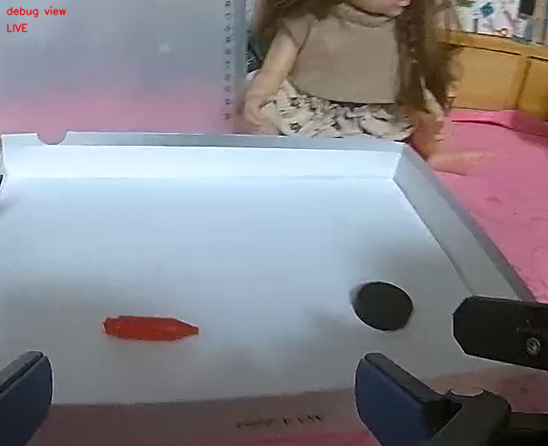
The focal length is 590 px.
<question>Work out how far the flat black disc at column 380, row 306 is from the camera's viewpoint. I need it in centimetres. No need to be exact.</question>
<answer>32 centimetres</answer>
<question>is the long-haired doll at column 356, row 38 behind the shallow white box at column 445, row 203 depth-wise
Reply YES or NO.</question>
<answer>YES</answer>
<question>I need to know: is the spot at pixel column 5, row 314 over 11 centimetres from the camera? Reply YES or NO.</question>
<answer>YES</answer>
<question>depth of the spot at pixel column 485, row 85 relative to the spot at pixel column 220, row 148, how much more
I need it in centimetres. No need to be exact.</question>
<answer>20 centimetres</answer>
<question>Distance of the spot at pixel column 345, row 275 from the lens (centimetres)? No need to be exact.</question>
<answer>34 centimetres</answer>
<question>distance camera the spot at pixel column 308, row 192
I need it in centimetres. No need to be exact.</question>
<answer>41 centimetres</answer>
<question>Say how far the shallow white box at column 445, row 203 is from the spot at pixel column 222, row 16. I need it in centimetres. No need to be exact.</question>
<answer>23 centimetres</answer>
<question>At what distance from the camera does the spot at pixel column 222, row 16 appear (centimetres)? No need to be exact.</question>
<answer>45 centimetres</answer>
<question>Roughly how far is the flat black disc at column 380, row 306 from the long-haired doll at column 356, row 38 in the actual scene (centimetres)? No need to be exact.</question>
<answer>24 centimetres</answer>
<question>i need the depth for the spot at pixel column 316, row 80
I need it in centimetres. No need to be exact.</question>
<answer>48 centimetres</answer>
